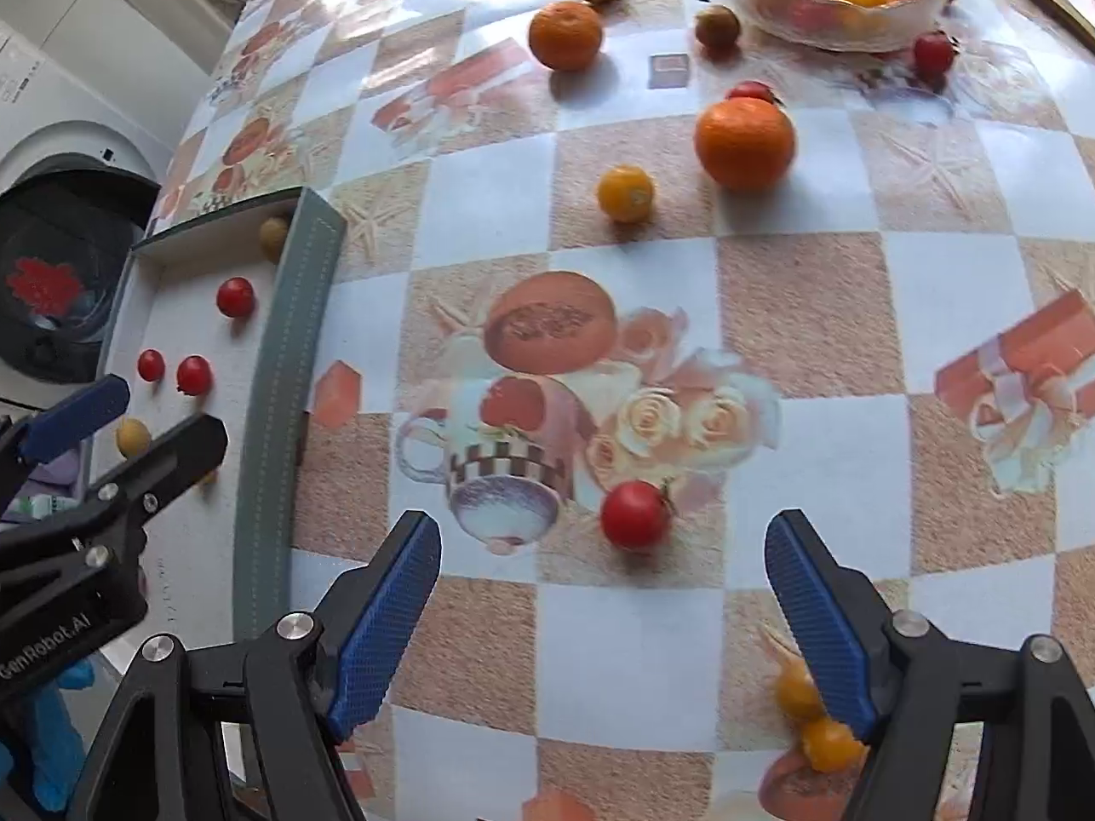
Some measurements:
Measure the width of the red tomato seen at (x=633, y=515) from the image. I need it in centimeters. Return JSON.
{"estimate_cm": 2.3}
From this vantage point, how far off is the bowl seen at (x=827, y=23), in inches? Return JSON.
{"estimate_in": 6.6}
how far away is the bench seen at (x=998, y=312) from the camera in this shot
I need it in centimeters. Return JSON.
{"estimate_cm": 15.7}
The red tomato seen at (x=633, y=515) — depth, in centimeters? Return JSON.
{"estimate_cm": 15.5}
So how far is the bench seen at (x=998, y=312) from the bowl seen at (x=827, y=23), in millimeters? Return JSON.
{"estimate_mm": 137}
